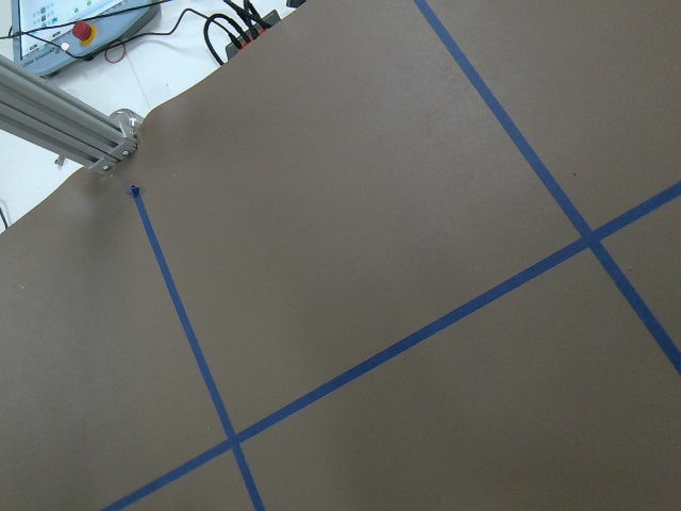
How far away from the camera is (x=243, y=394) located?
0.512 m

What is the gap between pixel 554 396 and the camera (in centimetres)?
41.5

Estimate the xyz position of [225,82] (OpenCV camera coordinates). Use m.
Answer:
(-0.141, -0.208, 0.596)

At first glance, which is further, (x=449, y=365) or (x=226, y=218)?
(x=226, y=218)

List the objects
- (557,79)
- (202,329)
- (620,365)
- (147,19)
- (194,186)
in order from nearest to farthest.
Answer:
(620,365) → (557,79) → (202,329) → (194,186) → (147,19)

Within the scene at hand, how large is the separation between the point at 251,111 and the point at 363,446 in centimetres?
38.6

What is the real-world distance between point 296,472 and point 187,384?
15.3 centimetres

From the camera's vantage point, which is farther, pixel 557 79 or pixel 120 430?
pixel 120 430

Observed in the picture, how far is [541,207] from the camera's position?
1.466 ft

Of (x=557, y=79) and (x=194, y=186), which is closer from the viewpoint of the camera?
(x=557, y=79)

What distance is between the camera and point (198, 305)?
0.550 meters

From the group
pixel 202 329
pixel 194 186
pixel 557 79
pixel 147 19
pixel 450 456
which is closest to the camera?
pixel 450 456

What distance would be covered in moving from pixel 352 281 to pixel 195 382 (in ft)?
0.678

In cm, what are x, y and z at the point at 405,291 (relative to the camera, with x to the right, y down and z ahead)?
(6.2, 3.6, 47.4)

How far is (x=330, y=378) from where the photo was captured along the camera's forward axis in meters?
0.483

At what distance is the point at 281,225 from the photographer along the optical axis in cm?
53.4

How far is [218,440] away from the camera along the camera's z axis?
0.511 meters

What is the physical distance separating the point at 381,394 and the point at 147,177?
1.270 ft

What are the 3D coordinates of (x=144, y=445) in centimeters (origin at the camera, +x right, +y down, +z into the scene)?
(-21.7, 21.1, 54.0)

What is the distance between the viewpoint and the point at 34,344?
2.039 ft

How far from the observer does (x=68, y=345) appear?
0.603 m

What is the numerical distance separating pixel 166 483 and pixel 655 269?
51.6cm

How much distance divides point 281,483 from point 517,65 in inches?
18.43
